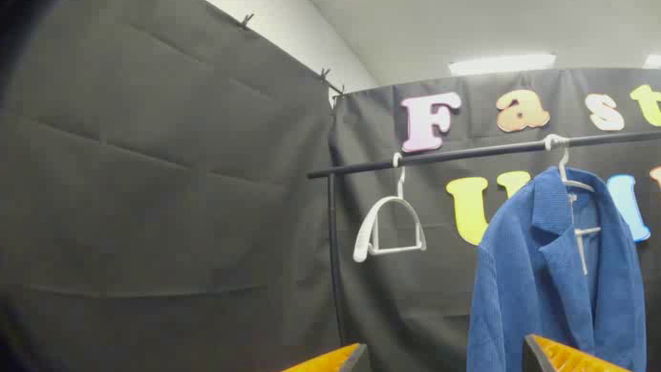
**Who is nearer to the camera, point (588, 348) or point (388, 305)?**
Point (588, 348)

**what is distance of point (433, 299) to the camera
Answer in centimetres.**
Roughly 95.2 centimeters

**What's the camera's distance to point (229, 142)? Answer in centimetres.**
Roughly 106.9 centimeters

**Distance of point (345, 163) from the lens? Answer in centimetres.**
Roughly 140.8 centimeters

